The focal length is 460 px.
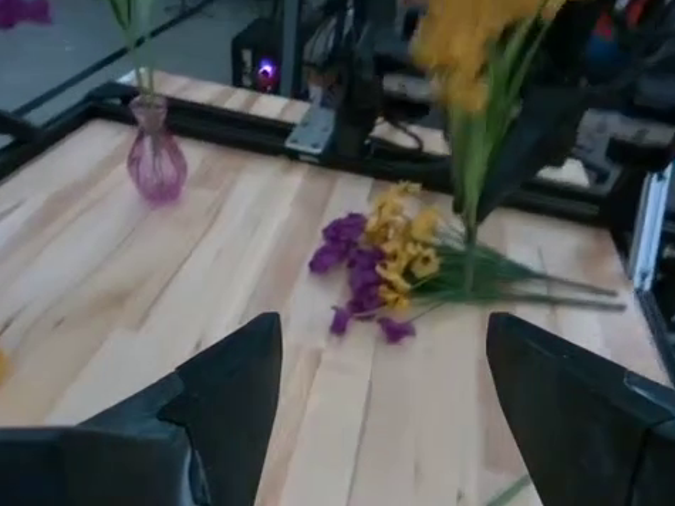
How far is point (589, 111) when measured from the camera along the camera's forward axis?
0.254m

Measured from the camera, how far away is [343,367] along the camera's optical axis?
39.1cm

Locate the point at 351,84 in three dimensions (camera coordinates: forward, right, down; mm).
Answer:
(550, 17, -201)

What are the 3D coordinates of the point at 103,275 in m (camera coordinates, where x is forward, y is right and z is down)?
(0.437, -0.222, 0.021)

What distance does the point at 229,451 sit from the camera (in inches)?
2.86

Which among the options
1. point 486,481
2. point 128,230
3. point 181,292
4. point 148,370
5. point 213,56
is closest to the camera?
point 486,481

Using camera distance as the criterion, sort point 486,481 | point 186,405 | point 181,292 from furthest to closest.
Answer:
point 181,292, point 486,481, point 186,405

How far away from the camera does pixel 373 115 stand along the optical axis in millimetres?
598

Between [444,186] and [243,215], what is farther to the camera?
[444,186]

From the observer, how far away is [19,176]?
53.3 cm

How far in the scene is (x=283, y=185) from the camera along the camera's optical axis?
1.936 ft

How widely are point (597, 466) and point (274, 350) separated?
61 millimetres

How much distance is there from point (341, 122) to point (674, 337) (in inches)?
23.14

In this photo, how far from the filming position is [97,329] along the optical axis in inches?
15.35

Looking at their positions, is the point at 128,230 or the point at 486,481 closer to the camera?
the point at 486,481

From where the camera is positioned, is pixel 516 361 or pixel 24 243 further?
pixel 24 243

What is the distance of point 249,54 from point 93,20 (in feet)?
6.857

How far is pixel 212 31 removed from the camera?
3464mm

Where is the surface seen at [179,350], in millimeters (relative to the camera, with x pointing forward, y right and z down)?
(384, -131, 81)

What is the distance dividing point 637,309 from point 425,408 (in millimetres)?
291

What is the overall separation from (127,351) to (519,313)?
0.370 metres

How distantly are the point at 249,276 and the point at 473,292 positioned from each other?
0.753ft

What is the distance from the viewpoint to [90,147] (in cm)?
60.1
